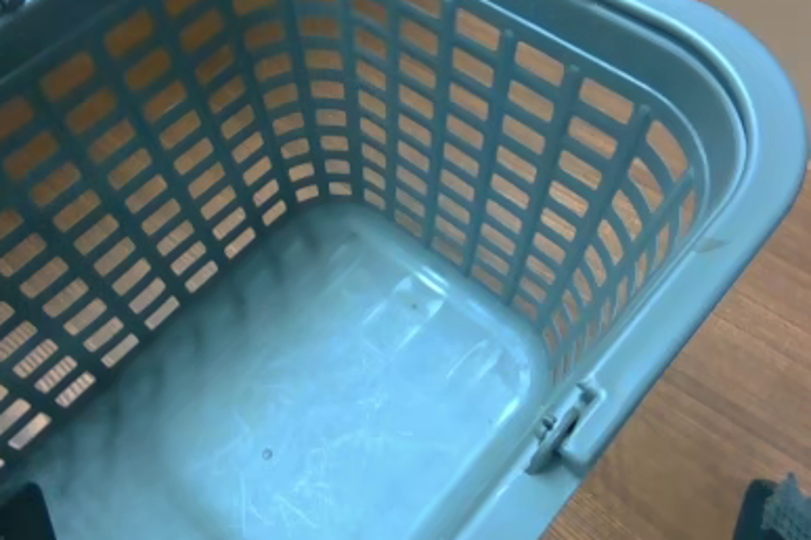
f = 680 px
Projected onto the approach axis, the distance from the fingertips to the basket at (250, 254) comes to 38 cm.
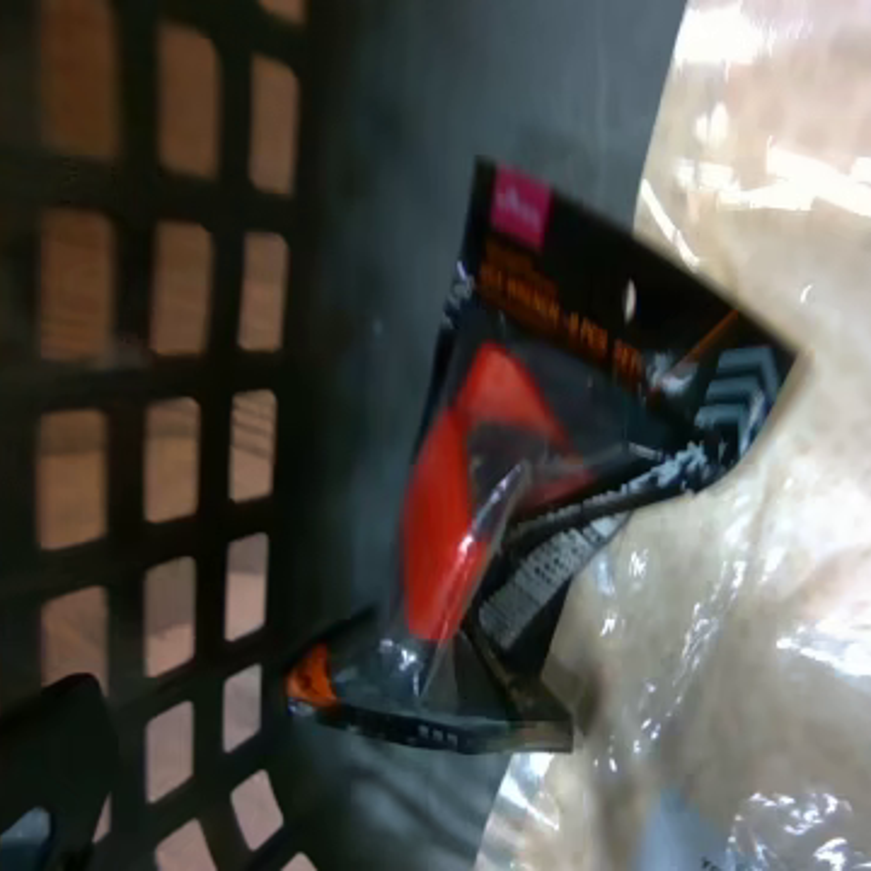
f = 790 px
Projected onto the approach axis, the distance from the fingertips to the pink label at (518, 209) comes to 10 cm.
